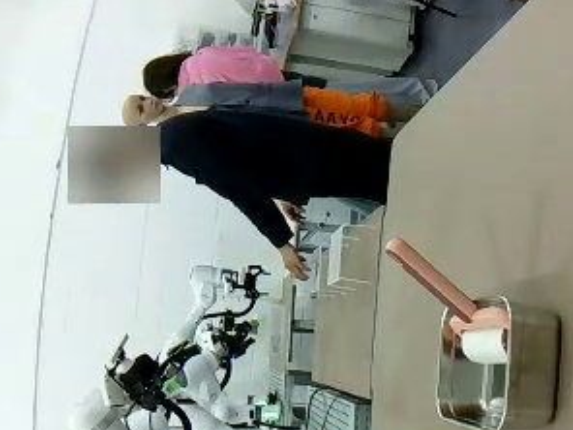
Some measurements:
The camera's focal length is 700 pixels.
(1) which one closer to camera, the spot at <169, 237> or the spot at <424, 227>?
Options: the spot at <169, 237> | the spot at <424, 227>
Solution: the spot at <424, 227>
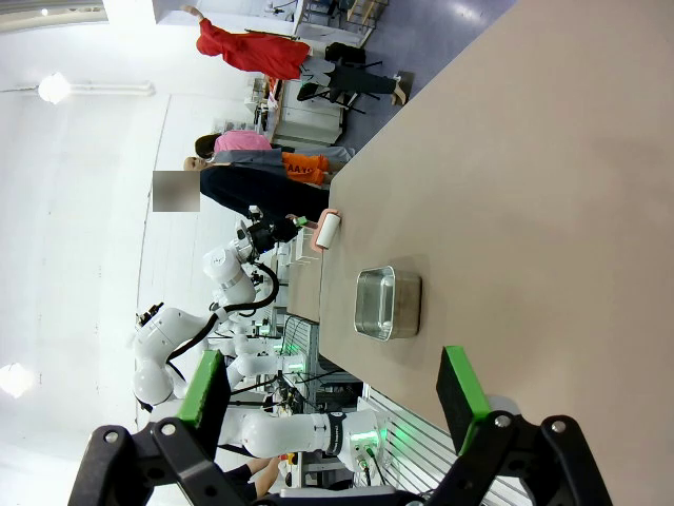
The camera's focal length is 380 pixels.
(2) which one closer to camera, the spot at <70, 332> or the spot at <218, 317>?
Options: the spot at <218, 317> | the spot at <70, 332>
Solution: the spot at <218, 317>
